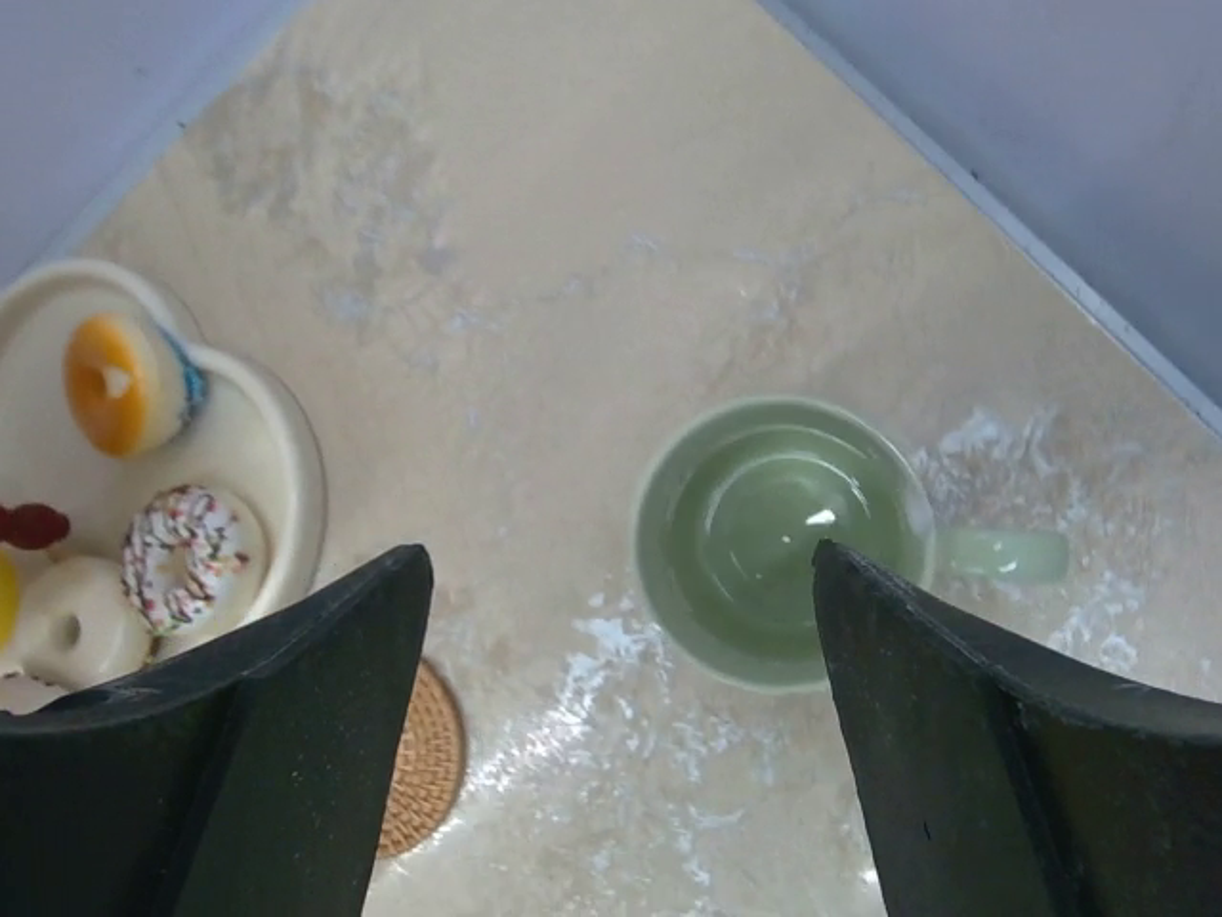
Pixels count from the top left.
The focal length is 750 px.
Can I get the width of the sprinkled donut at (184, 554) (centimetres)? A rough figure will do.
Somewhere near 7 cm.

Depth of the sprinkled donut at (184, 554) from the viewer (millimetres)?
About 336 mm from the camera.

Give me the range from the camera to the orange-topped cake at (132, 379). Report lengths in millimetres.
It's about 335 mm away.

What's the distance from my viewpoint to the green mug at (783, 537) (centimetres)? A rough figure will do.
About 30 cm.

